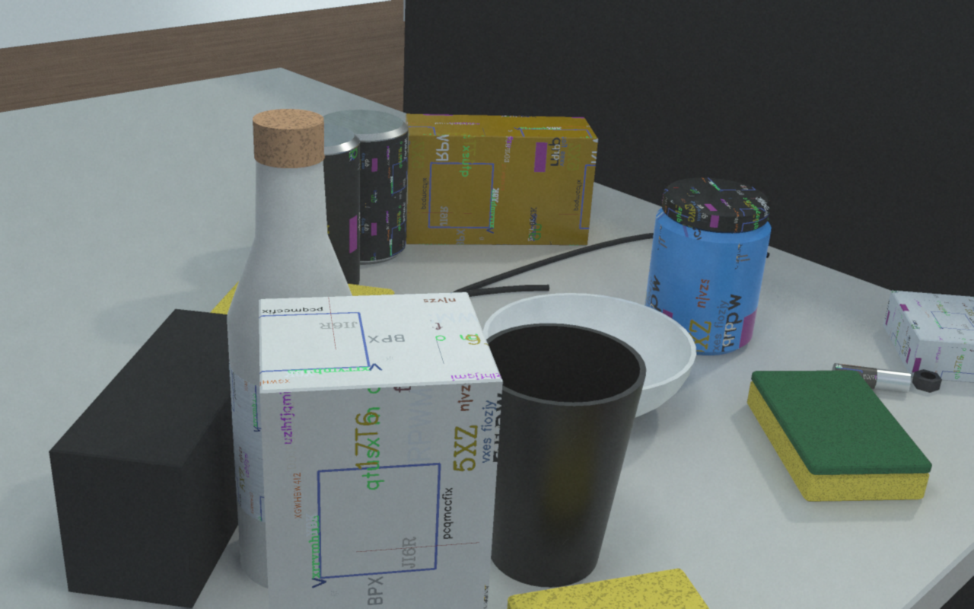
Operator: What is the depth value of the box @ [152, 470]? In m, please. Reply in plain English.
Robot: Along the camera's viewing axis, the box @ [152, 470] is 0.504 m out.
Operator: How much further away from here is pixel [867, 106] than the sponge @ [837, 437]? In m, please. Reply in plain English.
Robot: Pixel [867, 106] sits deeper in the scene than the sponge @ [837, 437], by 0.466 m.
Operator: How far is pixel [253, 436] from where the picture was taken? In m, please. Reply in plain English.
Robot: The distance between the lens and pixel [253, 436] is 0.517 m.
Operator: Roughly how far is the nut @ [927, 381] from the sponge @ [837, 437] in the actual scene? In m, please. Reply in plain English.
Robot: As the crow flies, the nut @ [927, 381] to the sponge @ [837, 437] is 0.142 m.
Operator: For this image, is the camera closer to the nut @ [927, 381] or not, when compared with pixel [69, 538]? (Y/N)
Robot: N
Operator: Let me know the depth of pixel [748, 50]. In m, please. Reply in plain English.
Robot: The distance between the lens and pixel [748, 50] is 1.207 m.
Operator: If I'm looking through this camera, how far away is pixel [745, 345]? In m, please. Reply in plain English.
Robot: In this image, the depth of pixel [745, 345] is roughly 0.815 m.
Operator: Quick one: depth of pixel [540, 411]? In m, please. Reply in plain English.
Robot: From where the picture was taken, pixel [540, 411] is about 0.507 m away.
